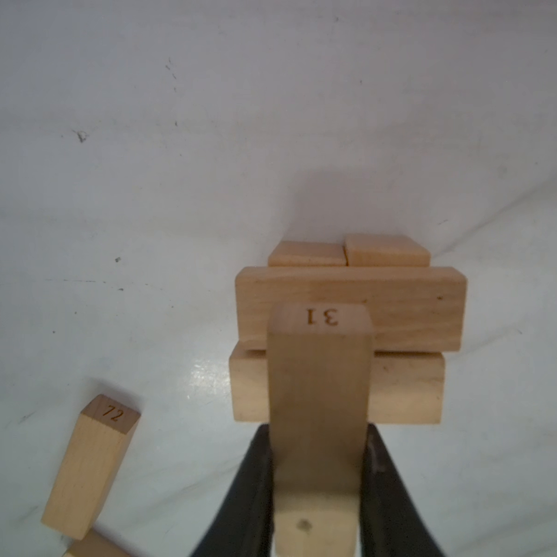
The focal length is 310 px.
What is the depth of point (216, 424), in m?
0.168
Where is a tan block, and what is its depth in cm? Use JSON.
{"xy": [292, 254], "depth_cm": 11.8}
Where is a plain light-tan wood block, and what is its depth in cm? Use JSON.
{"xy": [106, 420], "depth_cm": 15.6}
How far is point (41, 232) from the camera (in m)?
0.148
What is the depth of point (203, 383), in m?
0.162
